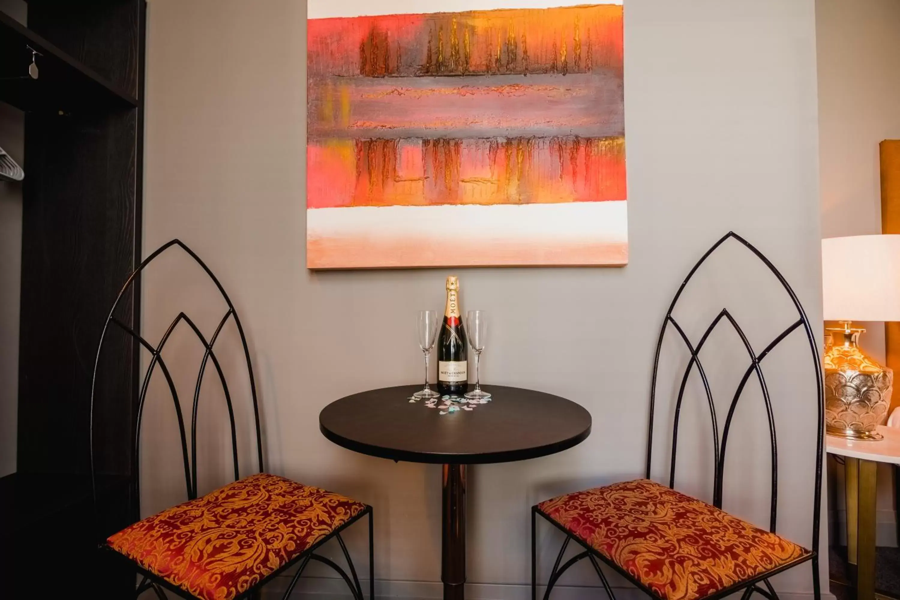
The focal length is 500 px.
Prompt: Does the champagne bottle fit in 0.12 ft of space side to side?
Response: No

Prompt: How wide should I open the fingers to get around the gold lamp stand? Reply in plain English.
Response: It's about 0.6 ft across.

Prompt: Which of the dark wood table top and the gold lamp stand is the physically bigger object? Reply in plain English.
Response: The dark wood table top comes out bigger.

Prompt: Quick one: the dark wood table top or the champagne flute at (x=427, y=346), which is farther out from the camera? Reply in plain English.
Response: The champagne flute, I'd say.

